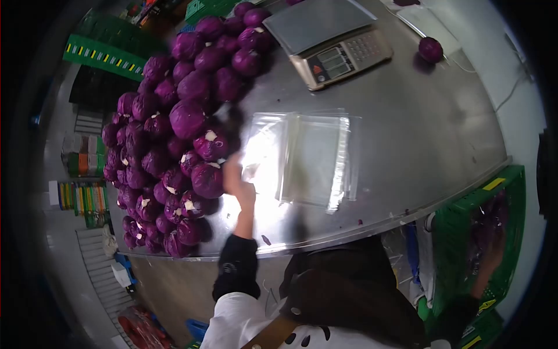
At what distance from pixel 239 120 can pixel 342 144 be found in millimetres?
417

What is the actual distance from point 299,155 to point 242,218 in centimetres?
24.6

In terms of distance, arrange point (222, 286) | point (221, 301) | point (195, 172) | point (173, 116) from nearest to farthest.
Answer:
point (221, 301), point (222, 286), point (173, 116), point (195, 172)

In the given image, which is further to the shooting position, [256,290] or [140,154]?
[140,154]

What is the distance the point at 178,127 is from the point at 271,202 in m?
0.383

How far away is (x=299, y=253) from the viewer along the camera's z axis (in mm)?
507

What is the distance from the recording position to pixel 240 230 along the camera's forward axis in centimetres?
38.7

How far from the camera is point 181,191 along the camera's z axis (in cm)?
67.4

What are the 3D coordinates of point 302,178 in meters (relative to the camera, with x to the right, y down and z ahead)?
(0.068, 0.012, 0.520)

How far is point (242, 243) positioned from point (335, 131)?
1.312 feet

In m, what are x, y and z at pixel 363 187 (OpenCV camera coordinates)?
(0.245, 0.038, 0.477)

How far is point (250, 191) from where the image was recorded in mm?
396

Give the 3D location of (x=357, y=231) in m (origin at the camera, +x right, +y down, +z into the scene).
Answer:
(0.236, 0.171, 0.483)

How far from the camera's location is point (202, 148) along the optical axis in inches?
21.74

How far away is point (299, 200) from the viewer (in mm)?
535

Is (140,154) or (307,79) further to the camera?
(140,154)

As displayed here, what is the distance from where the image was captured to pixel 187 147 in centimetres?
65.2

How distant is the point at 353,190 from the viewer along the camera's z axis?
0.486 m

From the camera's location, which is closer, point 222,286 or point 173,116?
point 222,286

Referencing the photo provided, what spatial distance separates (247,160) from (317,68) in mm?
389

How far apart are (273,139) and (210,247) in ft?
1.760

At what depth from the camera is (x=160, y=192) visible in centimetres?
68.3

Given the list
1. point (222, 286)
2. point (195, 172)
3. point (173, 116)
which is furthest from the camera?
point (195, 172)
